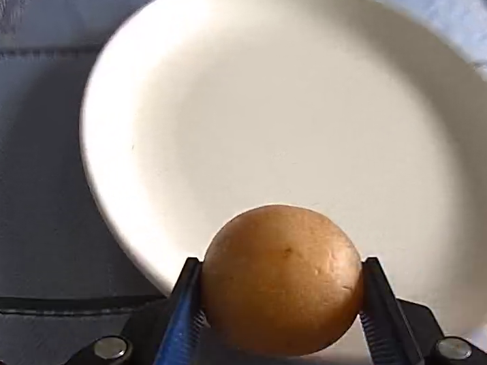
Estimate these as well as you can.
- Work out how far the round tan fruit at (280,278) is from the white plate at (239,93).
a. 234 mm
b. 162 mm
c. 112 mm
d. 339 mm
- b
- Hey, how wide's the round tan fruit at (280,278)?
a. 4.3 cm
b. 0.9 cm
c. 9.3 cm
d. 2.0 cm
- a
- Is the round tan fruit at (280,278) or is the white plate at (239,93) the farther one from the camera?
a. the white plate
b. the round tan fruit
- a
